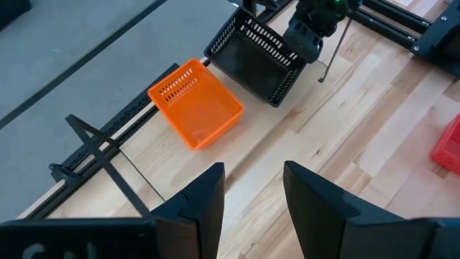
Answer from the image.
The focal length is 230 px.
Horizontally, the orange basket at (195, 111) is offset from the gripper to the left.
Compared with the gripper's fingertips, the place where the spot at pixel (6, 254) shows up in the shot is lower.
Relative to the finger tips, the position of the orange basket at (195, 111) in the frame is higher.
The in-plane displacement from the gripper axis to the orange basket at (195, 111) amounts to 86 mm to the left and 69 mm down.
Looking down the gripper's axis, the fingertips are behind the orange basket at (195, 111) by 367 mm.
